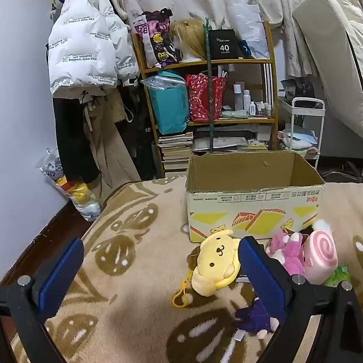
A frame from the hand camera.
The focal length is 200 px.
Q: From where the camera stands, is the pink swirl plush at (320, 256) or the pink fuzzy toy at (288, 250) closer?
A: the pink swirl plush
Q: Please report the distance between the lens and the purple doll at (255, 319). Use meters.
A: 0.190 meters.
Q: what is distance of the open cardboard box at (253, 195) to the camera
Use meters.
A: About 0.282 meters.
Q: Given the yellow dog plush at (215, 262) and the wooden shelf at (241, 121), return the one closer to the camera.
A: The yellow dog plush is closest.
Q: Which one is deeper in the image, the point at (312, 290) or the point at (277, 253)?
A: The point at (277, 253) is the more distant one.
